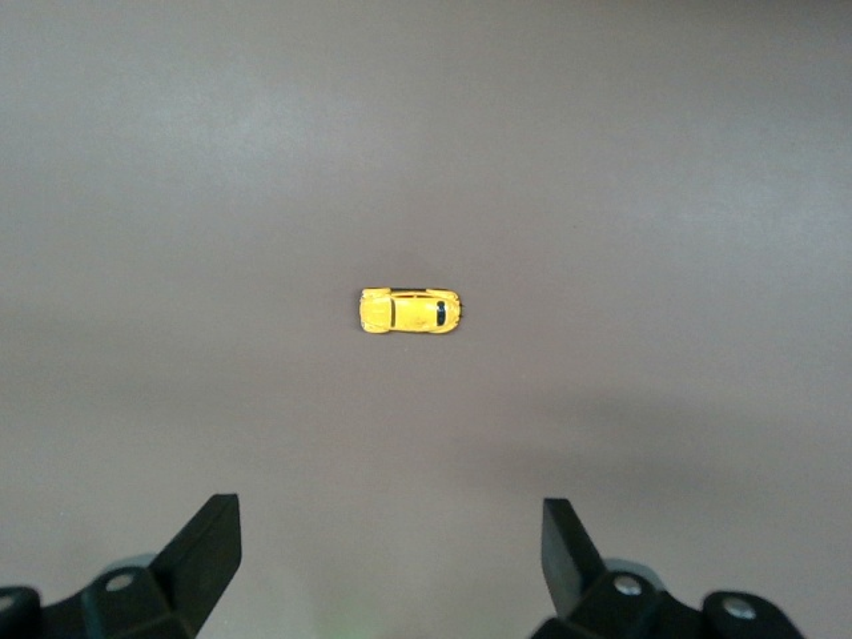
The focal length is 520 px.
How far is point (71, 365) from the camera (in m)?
0.590
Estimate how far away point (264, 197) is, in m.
0.550
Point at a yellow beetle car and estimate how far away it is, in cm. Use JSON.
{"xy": [410, 310], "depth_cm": 52.8}
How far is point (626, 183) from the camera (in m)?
0.531
